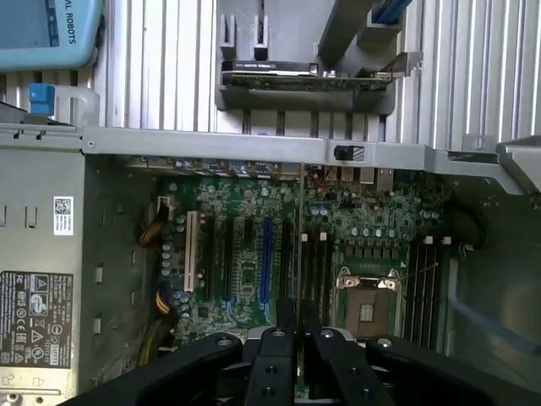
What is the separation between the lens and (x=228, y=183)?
14.43 inches

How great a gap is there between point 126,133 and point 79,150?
3.4 centimetres

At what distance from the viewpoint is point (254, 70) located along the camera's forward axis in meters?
0.305

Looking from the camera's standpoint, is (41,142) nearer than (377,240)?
Yes

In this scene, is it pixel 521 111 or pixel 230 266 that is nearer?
pixel 230 266

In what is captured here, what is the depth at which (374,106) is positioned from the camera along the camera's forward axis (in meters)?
0.384

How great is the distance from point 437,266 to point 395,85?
0.213 metres

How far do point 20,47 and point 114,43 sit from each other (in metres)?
0.091

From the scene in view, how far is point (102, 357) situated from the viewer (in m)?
0.257

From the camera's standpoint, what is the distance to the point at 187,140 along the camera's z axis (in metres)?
0.214

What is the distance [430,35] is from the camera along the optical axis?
38.8 cm

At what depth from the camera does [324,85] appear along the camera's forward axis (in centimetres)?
33.1

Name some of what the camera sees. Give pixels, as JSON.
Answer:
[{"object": "ram", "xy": [302, 237]}]

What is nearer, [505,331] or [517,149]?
[517,149]

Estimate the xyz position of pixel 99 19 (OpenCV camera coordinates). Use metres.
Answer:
(-0.182, -0.200, 0.350)

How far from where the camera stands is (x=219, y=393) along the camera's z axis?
96 millimetres

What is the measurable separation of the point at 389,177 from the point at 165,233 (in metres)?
0.247

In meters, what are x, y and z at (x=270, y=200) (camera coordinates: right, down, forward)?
(0.000, -0.007, 0.368)
